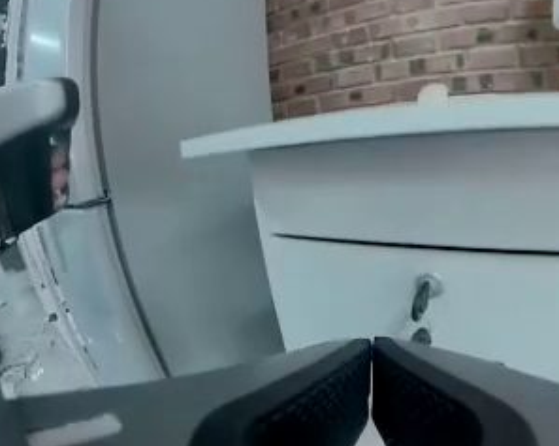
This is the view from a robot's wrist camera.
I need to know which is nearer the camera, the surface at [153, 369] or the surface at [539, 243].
the surface at [539, 243]
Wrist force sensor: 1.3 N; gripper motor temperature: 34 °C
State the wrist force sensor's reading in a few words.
1.3 N
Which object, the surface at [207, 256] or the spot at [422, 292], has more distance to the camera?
the surface at [207, 256]
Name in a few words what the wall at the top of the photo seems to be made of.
Brick
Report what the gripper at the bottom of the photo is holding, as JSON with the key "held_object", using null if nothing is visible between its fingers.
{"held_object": null}
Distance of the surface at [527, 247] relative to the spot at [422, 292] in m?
0.077 m
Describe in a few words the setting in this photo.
Indoors, beside white furniture
